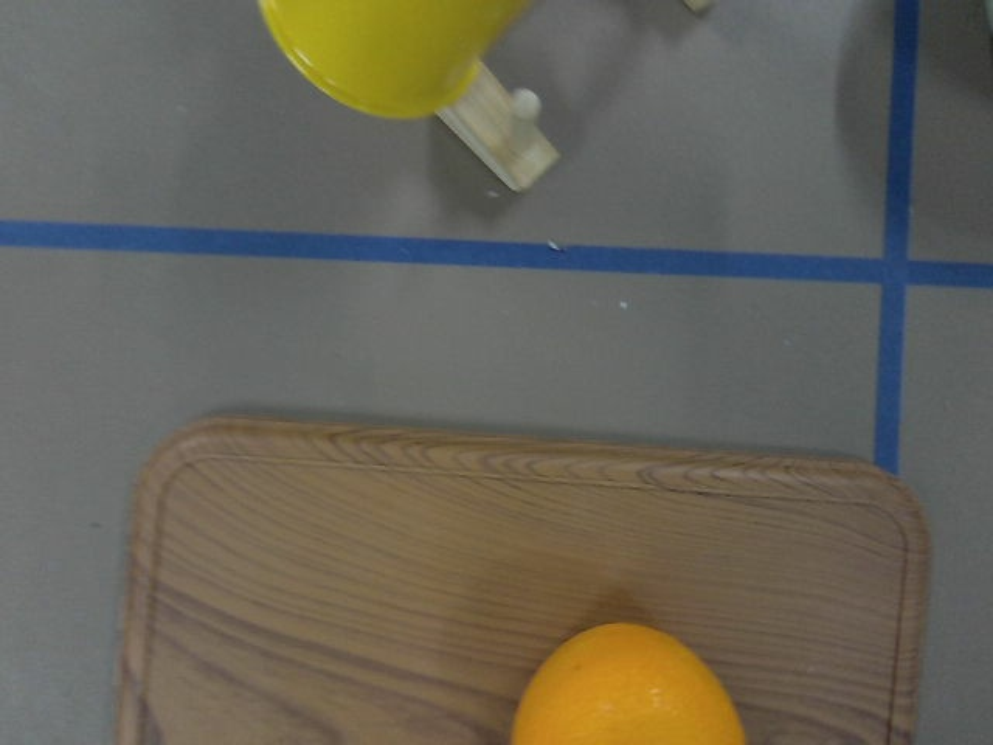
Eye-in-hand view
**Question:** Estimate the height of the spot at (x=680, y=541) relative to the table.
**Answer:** Its height is 16 mm.

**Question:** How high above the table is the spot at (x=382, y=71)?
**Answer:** It's 74 mm up.

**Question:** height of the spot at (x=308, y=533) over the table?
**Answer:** Its height is 16 mm.

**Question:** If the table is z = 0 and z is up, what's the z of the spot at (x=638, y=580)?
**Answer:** Its height is 16 mm.

